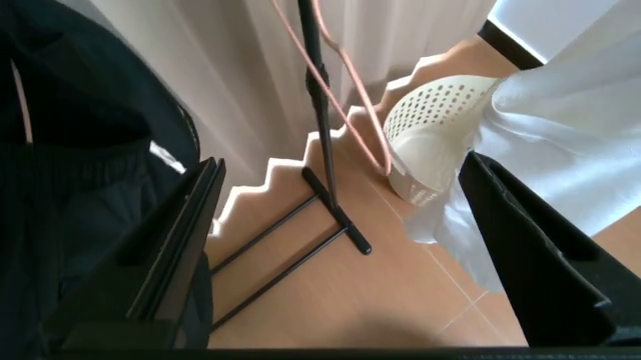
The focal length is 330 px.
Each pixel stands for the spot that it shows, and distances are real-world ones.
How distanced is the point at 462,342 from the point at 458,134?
2.373 feet

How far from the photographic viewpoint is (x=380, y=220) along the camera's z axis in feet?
4.04

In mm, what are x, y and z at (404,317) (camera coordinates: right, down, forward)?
(295, 468, 1107)

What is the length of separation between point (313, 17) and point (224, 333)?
1089mm

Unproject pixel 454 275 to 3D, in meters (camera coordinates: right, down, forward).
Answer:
(0.481, 0.336, 1.144)

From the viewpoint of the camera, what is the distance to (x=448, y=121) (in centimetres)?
121.4

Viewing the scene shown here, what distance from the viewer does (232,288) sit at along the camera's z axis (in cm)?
117.4

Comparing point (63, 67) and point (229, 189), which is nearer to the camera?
point (63, 67)

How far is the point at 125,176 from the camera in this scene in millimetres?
315

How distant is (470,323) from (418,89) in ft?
2.60

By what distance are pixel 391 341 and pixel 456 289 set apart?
0.29 m

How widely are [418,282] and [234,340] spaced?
66.7 centimetres

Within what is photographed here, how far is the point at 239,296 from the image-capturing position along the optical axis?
1163mm

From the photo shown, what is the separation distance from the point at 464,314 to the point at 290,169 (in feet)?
2.66

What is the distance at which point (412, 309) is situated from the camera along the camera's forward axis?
1.11m

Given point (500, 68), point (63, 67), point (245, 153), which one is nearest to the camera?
point (63, 67)

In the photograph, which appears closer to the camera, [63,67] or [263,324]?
[63,67]

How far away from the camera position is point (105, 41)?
45.2cm

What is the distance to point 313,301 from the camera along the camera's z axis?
114.7 centimetres

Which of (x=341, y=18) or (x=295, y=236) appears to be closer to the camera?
(x=341, y=18)

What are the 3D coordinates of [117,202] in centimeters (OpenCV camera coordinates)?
(-18.9, 2.1, 30.6)

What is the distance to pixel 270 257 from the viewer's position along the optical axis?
1204 millimetres

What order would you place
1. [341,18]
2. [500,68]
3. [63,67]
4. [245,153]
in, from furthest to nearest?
[500,68] > [245,153] > [341,18] > [63,67]
